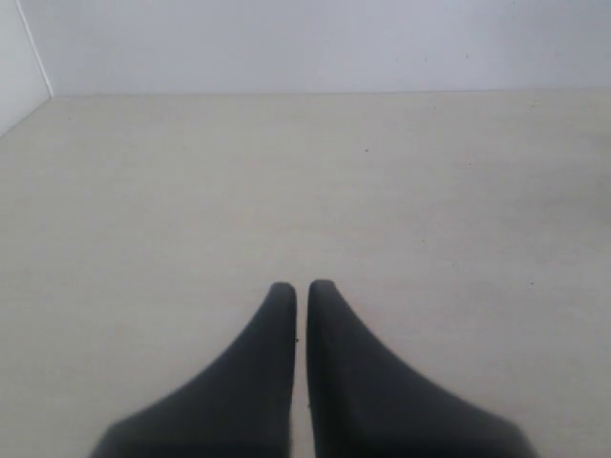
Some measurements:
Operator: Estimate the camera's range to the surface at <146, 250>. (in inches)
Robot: Close to 15.7 inches.
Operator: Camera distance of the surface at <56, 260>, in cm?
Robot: Somewhere near 39.5 centimeters.
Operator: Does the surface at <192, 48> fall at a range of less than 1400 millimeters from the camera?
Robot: yes
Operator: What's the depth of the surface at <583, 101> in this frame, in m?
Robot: I'd say 0.592 meters.
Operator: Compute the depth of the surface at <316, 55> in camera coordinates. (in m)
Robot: That's 0.626 meters.
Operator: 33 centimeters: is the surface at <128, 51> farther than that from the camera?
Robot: yes
